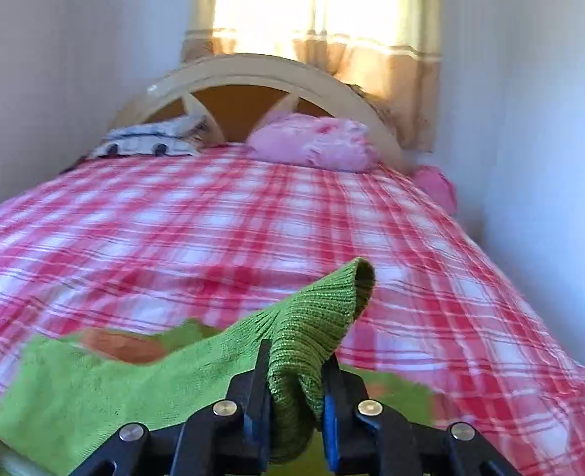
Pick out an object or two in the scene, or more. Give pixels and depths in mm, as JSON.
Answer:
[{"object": "green sleeve", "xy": [315, 320], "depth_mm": 102}, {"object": "curved headboard", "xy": [260, 76], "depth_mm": 1522}]

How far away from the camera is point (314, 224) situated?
0.668 meters

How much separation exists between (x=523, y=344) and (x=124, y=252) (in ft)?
2.256

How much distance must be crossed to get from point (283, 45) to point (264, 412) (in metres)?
1.823

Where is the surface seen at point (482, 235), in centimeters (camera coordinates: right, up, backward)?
(132.1, 4.8, -184.9)

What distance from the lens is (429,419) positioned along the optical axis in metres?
0.233

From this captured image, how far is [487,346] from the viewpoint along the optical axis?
1.150ft

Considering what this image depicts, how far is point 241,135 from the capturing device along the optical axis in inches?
65.34

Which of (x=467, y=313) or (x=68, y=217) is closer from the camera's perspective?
(x=467, y=313)

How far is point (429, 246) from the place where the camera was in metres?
0.626

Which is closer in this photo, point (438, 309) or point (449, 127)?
point (438, 309)

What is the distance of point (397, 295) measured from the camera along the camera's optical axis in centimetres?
44.4

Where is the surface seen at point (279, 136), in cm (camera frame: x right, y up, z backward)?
(-5.7, 44.9, -130.7)

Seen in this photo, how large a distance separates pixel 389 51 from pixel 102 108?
5.949ft

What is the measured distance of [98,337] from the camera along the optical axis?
274 mm

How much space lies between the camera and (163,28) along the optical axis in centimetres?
144.2

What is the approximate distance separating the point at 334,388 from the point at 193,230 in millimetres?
557
